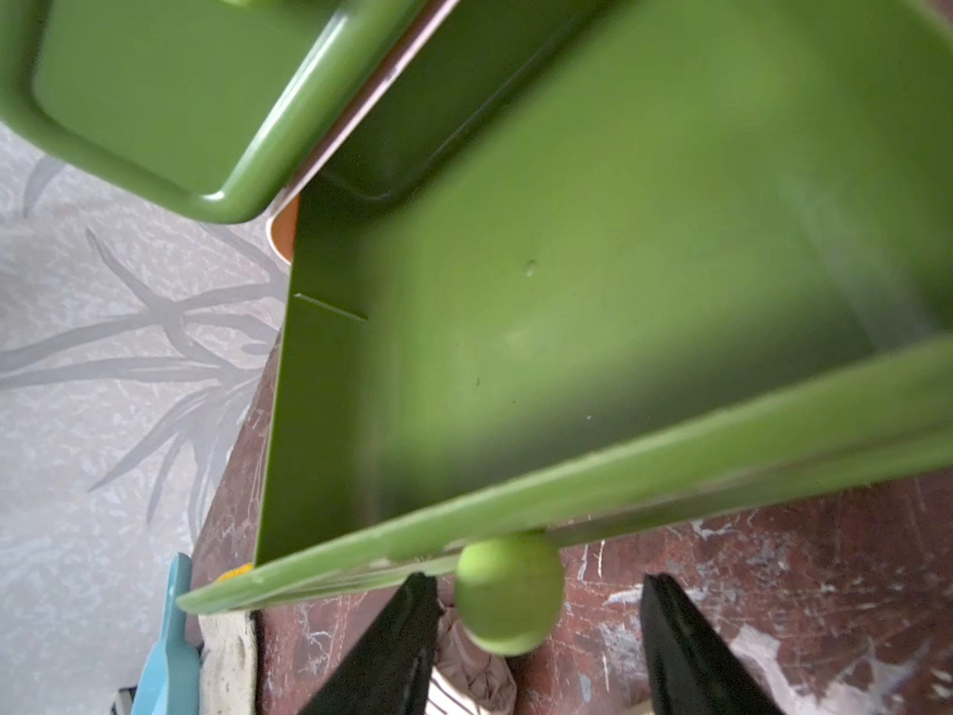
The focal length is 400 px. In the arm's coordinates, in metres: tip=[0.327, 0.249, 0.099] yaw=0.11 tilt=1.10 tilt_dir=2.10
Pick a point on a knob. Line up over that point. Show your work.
Knob: at (509, 593)
Going straight down, the gripper lands at: (539, 589)
Gap right in the picture: about 0.006 m (as if seen from straight overhead; perspective puts the point's pixel left of the landing spot)
Gap up in the picture: about -0.001 m
Picture right, in the arm's axes = (cos(yaw), sin(yaw)) = (cos(0.11), sin(0.11)) = (0.994, 0.110)
Picture up, in the arm's axes = (-sin(yaw), cos(yaw)) = (-0.110, 0.994)
Move = gap right * picture right + gap up * picture up = 0.006 * (0.994, 0.110) + (-0.001) * (-0.110, 0.994) = (0.006, 0.000) m
Target = tip + move = (0.327, 0.249) + (0.006, 0.000) = (0.333, 0.249) m
Length of the move = sqrt(0.006^2 + 0.000^2) = 0.006 m
Lined up already (within 0.02 m)? 0.006 < 0.02, so yes
